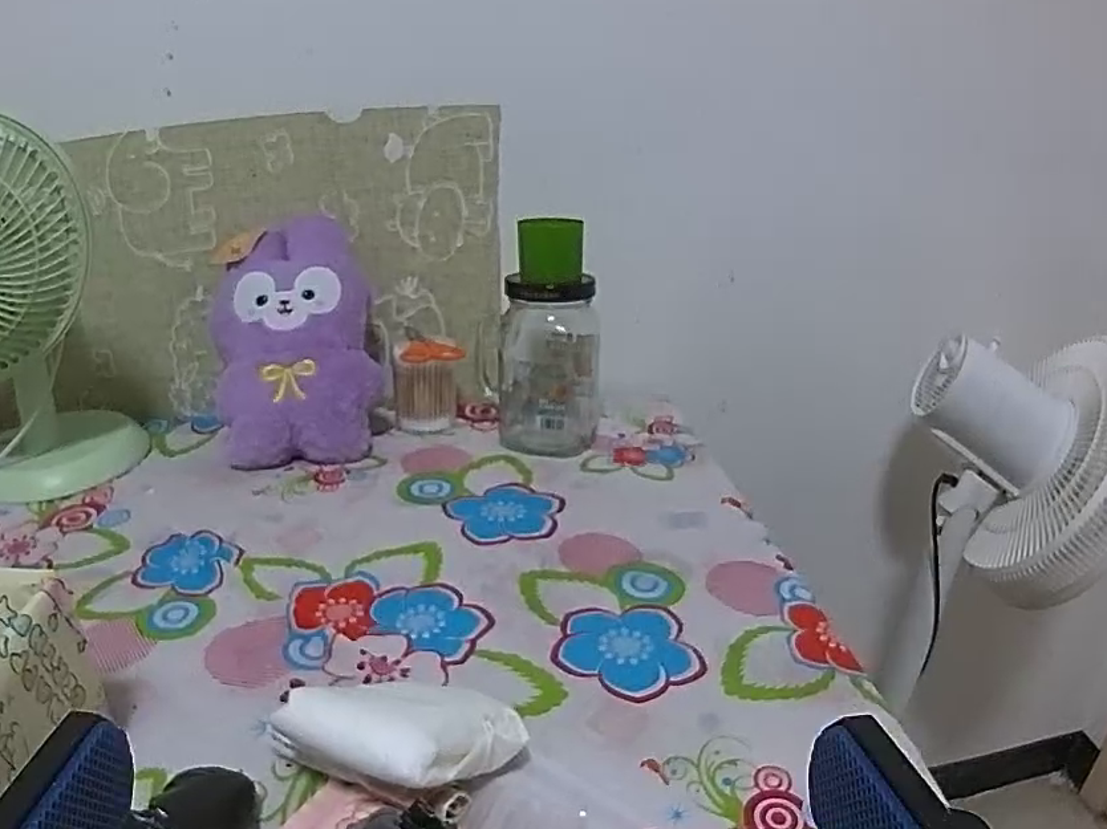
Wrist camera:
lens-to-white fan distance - 617 millimetres
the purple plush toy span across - 123 millimetres
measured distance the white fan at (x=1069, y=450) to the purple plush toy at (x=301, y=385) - 698 millimetres
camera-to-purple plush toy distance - 639 millimetres
